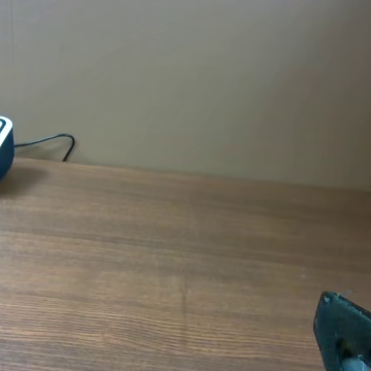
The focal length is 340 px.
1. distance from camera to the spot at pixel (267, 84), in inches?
23.3
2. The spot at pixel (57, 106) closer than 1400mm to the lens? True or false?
true
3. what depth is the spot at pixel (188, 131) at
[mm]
614
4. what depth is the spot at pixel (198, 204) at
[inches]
21.4
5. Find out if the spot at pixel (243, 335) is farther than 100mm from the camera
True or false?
true
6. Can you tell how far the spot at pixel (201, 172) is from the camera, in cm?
65.2
